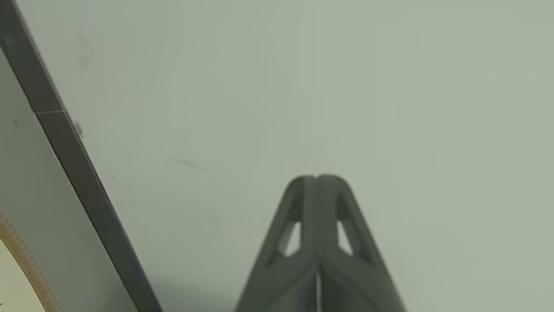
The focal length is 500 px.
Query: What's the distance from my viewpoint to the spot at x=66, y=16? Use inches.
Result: 23.0in
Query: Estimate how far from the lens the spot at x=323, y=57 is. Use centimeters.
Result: 54.7cm
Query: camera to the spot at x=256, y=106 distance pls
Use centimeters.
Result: 60.3cm
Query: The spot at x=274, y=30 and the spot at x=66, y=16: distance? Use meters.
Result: 0.245m
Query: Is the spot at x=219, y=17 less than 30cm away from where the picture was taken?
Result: No
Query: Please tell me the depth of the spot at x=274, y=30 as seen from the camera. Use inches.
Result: 21.3in
